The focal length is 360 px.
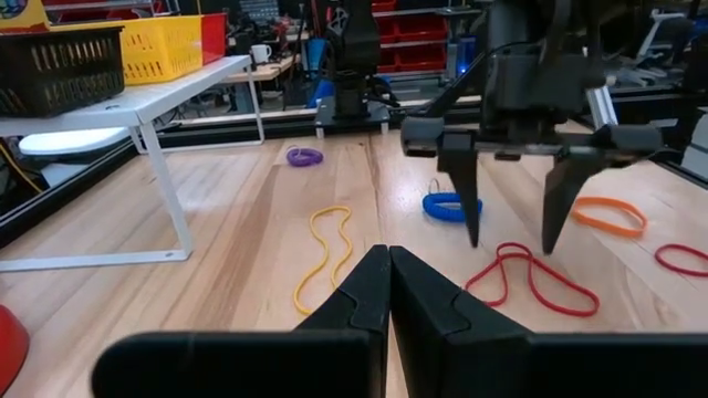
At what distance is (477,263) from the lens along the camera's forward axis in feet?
0.94

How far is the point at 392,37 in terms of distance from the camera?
12.410 ft

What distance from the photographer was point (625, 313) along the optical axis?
232mm

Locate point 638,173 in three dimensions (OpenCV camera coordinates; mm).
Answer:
(319, -33, 400)

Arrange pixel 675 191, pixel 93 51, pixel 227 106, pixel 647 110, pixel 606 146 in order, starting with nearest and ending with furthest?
pixel 606 146, pixel 93 51, pixel 675 191, pixel 647 110, pixel 227 106

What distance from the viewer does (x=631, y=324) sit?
22.3cm

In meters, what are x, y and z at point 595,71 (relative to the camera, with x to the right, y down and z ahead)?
(0.143, -0.078, 0.212)

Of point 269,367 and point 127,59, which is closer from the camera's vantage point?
point 269,367

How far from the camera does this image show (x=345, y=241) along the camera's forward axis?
12.98 inches

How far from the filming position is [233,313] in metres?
0.26

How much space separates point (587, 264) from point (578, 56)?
0.513ft

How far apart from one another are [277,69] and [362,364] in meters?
1.90

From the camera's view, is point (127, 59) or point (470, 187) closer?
point (470, 187)

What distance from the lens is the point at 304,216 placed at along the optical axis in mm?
377

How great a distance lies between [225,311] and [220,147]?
393 mm

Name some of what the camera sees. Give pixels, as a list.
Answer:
- band (530, 281)

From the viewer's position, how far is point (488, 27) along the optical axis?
0.29 meters

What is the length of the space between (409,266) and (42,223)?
0.49 metres
